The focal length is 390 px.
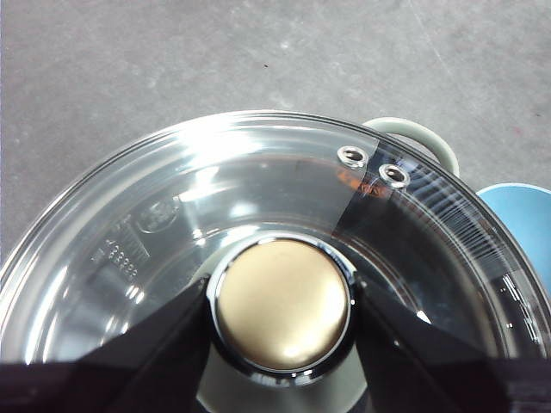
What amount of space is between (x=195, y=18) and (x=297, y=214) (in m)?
0.336

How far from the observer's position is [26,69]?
1.361 feet

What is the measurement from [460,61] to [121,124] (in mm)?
373

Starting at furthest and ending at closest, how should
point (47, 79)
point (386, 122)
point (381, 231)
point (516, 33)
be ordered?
point (516, 33), point (47, 79), point (386, 122), point (381, 231)

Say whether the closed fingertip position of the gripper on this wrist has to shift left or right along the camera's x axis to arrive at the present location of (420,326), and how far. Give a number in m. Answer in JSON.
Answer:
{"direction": "right", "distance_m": 0.033}

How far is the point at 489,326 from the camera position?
18.5cm

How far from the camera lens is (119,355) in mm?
80

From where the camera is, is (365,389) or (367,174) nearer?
(365,389)

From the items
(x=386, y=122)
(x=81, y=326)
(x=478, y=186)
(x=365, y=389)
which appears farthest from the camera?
(x=478, y=186)

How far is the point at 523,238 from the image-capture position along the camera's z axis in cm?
32.4

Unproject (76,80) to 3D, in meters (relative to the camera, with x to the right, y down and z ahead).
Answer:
(-0.213, -0.131, 0.407)

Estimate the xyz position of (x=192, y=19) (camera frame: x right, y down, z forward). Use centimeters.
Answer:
(-10.5, -22.1, 46.2)

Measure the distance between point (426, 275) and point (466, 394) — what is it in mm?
159

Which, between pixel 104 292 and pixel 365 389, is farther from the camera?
pixel 104 292

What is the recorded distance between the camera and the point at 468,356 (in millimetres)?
78

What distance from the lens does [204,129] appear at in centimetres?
21.6

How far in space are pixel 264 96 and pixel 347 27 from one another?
5.81 inches

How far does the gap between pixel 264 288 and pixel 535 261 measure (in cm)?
29.9

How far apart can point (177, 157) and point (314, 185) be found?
0.258 ft

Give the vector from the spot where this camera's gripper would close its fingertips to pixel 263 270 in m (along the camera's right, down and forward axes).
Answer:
(-0.005, -0.009, -0.023)

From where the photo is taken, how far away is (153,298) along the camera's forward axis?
0.759 ft

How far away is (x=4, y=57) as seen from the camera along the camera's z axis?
1.393 feet

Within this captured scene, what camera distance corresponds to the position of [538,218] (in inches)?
12.36

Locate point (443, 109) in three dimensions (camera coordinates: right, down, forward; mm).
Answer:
(169, -102, 410)

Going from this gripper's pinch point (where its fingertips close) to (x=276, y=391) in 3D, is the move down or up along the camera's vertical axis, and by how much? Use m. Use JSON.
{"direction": "down", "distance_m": 0.027}

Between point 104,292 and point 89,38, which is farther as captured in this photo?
point 89,38

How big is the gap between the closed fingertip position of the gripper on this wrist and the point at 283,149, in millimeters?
105
